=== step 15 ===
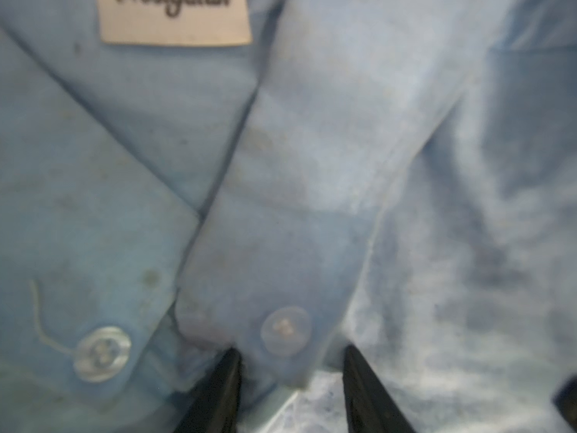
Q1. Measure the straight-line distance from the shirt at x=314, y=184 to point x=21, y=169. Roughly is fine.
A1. 8 centimetres

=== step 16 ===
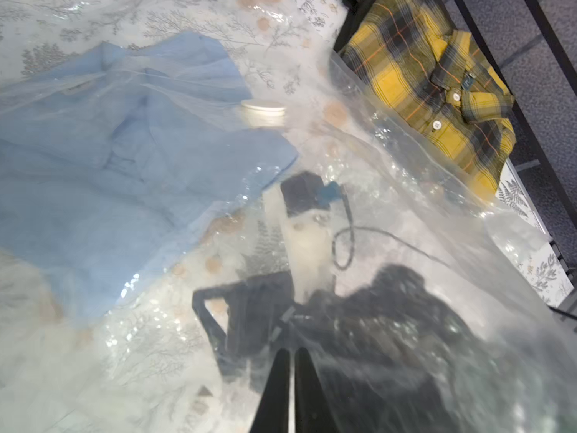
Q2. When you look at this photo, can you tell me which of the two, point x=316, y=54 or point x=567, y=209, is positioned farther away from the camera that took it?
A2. Point x=567, y=209

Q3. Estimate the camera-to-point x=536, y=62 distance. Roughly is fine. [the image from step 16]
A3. 44 centimetres

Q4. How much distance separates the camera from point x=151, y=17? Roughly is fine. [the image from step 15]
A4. 7 centimetres

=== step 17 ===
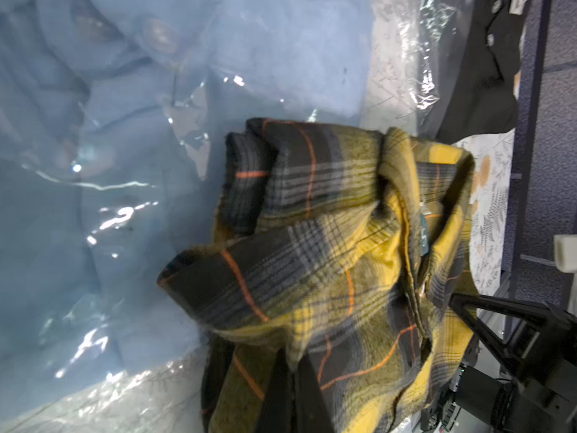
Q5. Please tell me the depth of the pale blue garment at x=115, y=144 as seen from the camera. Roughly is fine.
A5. 11 centimetres

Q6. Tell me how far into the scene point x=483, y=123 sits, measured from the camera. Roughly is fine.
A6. 33 centimetres

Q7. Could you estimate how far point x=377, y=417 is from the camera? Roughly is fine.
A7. 15 centimetres

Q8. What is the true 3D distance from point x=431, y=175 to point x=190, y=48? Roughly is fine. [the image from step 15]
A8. 9 centimetres

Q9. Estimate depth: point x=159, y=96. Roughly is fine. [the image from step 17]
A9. 11 centimetres

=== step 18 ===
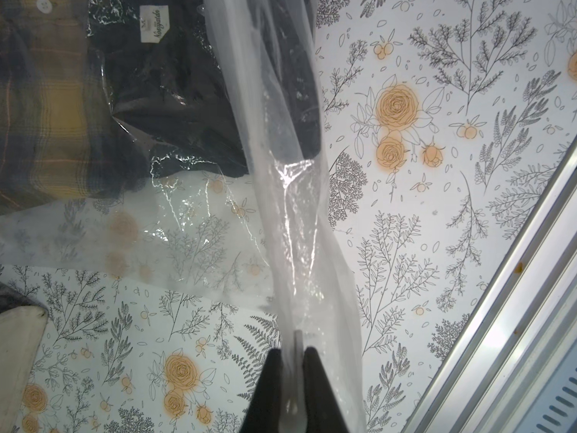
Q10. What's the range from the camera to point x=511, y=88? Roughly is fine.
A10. 23 centimetres

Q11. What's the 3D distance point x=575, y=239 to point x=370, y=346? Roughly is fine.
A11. 21 centimetres

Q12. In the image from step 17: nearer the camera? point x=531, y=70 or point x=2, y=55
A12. Point x=2, y=55

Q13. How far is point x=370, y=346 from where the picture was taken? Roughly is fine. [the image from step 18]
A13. 28 centimetres

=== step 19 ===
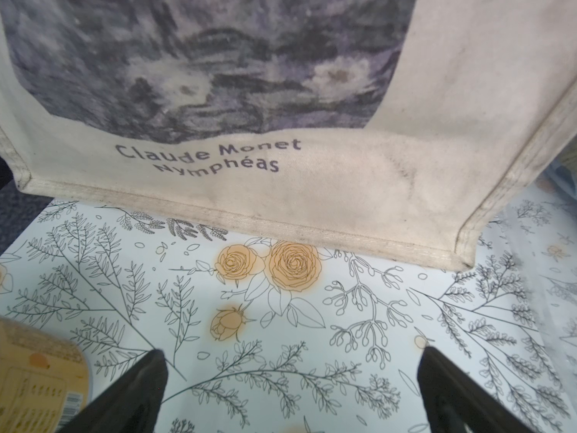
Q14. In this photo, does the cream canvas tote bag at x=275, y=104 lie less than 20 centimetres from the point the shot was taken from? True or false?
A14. True

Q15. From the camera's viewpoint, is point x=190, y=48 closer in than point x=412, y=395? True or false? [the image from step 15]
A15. True

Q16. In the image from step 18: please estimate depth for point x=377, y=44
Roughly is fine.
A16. 24 centimetres

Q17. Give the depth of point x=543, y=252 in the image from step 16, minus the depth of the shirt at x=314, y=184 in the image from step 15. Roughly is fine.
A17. 37 centimetres

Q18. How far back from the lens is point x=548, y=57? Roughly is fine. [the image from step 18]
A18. 23 centimetres

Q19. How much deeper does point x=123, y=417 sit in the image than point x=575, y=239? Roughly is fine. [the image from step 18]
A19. 9 centimetres

